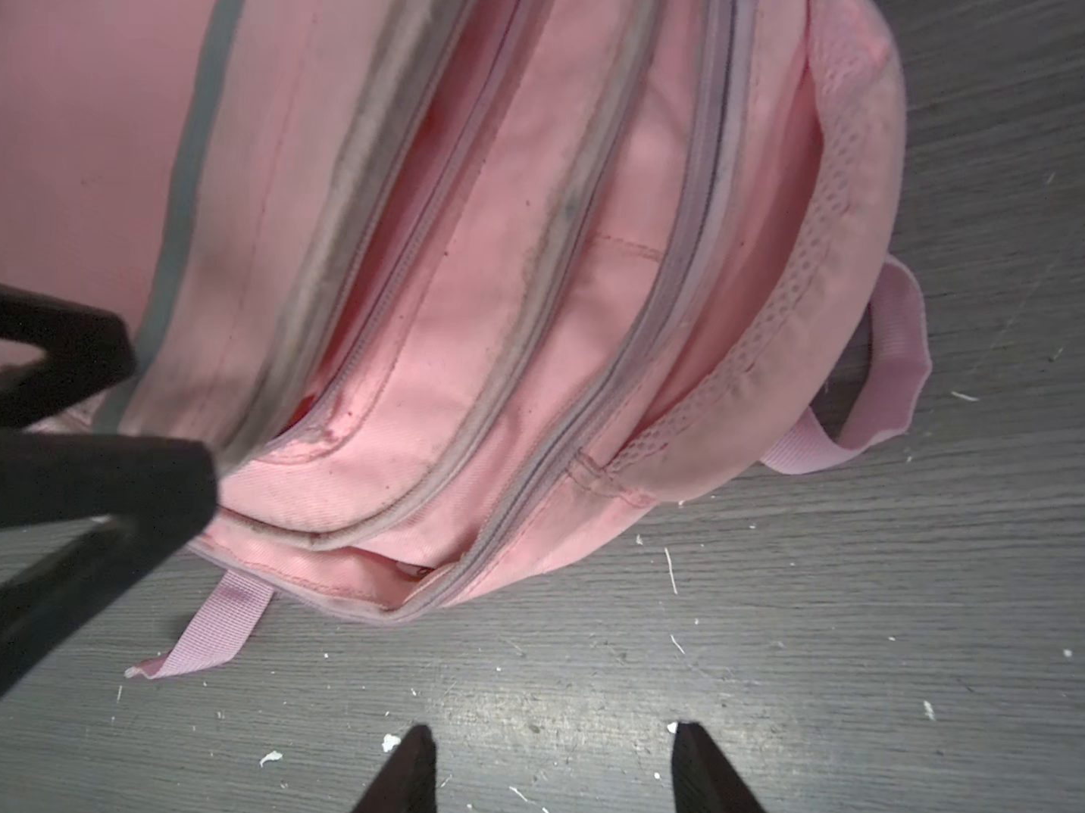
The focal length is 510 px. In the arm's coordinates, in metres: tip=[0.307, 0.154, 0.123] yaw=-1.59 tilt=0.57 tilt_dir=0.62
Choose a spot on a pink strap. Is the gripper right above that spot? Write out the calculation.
Pink strap: at (804, 452)
Where the gripper would land: (658, 590)
Offset right in the picture ~ 0.050 m
Offset up in the picture ~ 0.049 m
Picture right, in the arm's axes = (cos(yaw), sin(yaw)) = (cos(-1.59), sin(-1.59)) = (-0.019, -1.000)
Picture up, in the arm's axes = (-sin(yaw), cos(yaw)) = (1.000, -0.019)
Move = offset right * picture right + offset up * picture up = 0.050 * (-0.019, -1.000) + 0.049 * (1.000, -0.019) = (0.048, -0.051) m
Goal = tip + move = (0.307, 0.154) + (0.048, -0.051) = (0.355, 0.103) m
Length of the move = sqrt(0.048**2 + (-0.051)**2) = 0.070 m
Lined up (within 0.02 m)? 0.070 >= 0.02, so no
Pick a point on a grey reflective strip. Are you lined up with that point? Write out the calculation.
Grey reflective strip: at (218, 42)
Where the gripper would land: (658, 590)
Offset right in the picture ~ -0.070 m
Offset up in the picture ~ 0.130 m
Picture right, in the arm's axes = (cos(yaw), sin(yaw)) = (cos(-1.59), sin(-1.59)) = (-0.019, -1.000)
Picture up, in the arm's axes = (-sin(yaw), cos(yaw)) = (1.000, -0.019)
Move = offset right * picture right + offset up * picture up = -0.070 * (-0.019, -1.000) + 0.130 * (1.000, -0.019) = (0.131, 0.068) m
Goal = tip + move = (0.307, 0.154) + (0.131, 0.068) = (0.438, 0.222) m
Length of the move = sqrt(0.131**2 + 0.068**2) = 0.148 m
Lined up (within 0.02 m)? 0.148 >= 0.02, so no
